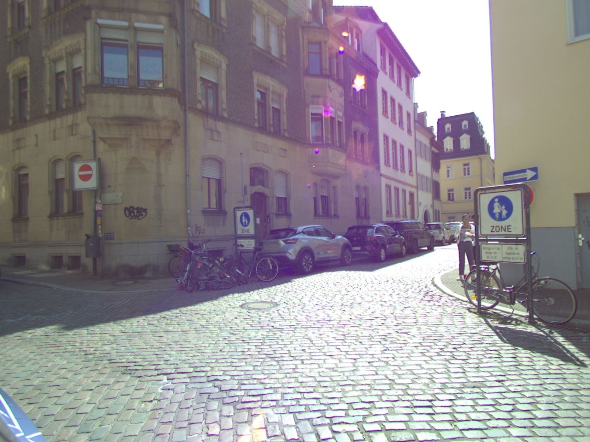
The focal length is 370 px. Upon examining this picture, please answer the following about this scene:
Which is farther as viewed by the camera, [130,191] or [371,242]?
[371,242]

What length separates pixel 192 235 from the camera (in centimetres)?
1244

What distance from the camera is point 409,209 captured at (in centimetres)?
3120

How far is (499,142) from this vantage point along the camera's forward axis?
8580 millimetres

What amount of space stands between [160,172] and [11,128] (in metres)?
7.10

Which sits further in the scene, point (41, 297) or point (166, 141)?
point (166, 141)

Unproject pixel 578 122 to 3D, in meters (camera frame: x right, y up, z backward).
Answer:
(5.92, 2.01, -7.67)

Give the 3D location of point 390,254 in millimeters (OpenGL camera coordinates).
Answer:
(4020, -1367, -15485)

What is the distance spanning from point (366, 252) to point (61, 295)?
10.1m

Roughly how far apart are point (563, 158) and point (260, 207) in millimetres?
11141

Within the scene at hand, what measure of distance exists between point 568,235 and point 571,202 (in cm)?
69

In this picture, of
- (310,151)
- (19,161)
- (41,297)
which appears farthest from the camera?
(310,151)

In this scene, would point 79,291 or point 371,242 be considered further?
point 371,242

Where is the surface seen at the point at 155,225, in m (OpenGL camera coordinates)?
(-4.27, -0.14, -11.28)

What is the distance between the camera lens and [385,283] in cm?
969

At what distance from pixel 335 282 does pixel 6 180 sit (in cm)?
1328

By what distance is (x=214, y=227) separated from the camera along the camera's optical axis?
1320cm

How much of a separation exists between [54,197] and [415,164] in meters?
28.6

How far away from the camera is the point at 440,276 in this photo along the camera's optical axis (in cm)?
1076

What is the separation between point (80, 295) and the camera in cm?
923

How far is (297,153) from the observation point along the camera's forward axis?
57.4ft

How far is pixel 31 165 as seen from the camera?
43.9ft

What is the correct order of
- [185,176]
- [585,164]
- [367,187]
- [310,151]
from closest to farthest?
[585,164] → [185,176] → [310,151] → [367,187]
